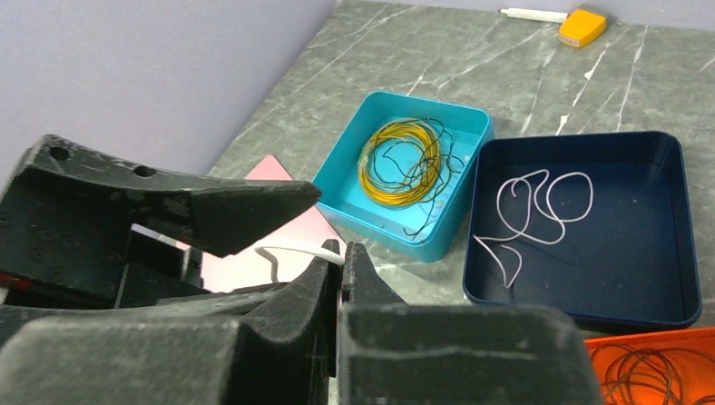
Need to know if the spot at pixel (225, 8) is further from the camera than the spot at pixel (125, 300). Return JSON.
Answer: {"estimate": true}
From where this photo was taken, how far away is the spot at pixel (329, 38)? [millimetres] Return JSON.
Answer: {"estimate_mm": 750}
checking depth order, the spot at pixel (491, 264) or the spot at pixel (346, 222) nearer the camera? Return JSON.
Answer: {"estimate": "spot at pixel (491, 264)"}
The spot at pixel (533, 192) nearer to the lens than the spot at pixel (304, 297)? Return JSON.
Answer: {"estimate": false}
